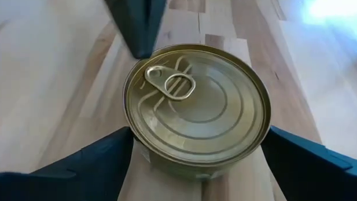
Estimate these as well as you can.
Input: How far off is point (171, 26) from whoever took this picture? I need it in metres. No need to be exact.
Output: 0.20 metres.
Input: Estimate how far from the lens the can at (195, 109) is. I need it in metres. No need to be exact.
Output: 0.10 metres.
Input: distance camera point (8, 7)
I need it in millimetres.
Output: 196 millimetres.
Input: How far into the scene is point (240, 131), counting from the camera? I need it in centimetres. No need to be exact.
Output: 9 centimetres.
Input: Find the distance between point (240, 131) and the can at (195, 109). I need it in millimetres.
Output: 25 millimetres.
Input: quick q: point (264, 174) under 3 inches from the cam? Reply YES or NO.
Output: NO.
